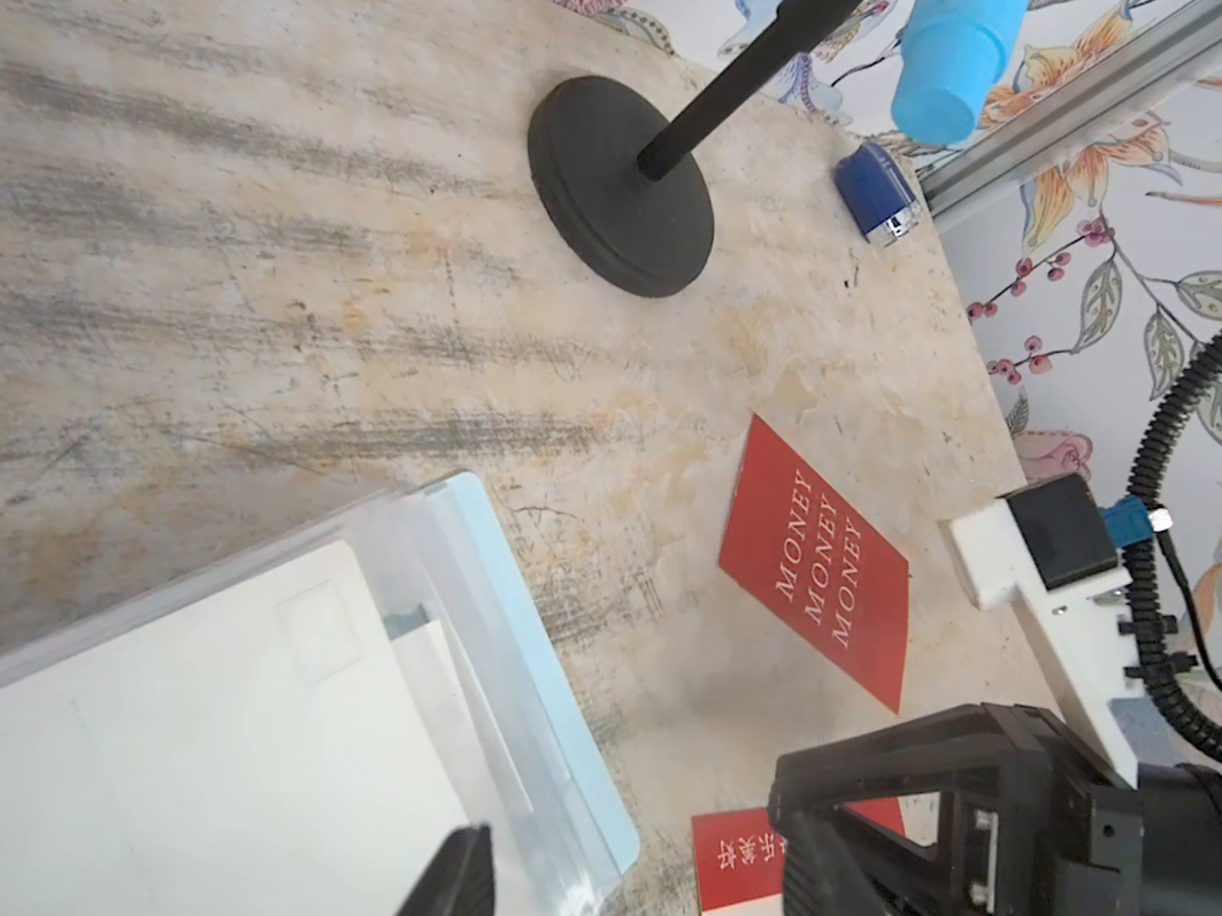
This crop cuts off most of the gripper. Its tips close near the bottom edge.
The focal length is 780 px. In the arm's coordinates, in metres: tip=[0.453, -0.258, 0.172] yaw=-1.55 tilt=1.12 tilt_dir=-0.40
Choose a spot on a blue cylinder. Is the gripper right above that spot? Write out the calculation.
Blue cylinder: pixel (958, 41)
Where the gripper would land: (290, 877)
Error right in the picture ≈ 0.090 m
Error up in the picture ≈ 0.193 m
Picture right, in the arm's axes = (cos(yaw), sin(yaw)) = (cos(-1.55), sin(-1.55)) = (0.021, -1.000)
Picture up, in the arm's axes = (-sin(yaw), cos(yaw)) = (1.000, 0.021)
Move = error right · picture right + error up · picture up = 0.090 · (0.021, -1.000) + 0.193 · (1.000, 0.021) = (0.195, -0.086) m
New position = tip + move = (0.453, -0.258) + (0.195, -0.086) = (0.648, -0.344) m
Distance to move = √(0.195² + (-0.086)²) = 0.213 m
Lined up (within 0.02 m)? 0.213 ≥ 0.02, so no
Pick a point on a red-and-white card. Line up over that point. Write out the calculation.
Red-and-white card: pixel (805, 554)
Where the gripper would land: (290, 877)
Error right in the picture ≈ 0.242 m
Error up in the picture ≈ 0.139 m
Picture right, in the arm's axes = (cos(yaw), sin(yaw)) = (cos(-1.55), sin(-1.55)) = (0.021, -1.000)
Picture up, in the arm's axes = (-sin(yaw), cos(yaw)) = (1.000, 0.021)
Move = error right · picture right + error up · picture up = 0.242 · (0.021, -1.000) + 0.139 · (1.000, 0.021) = (0.144, -0.239) m
New position = tip + move = (0.453, -0.258) + (0.144, -0.239) = (0.597, -0.497) m
Distance to move = √(0.144² + (-0.239)²) = 0.279 m
Lined up before the move (within 0.02 m)? 0.279 ≥ 0.02, so no
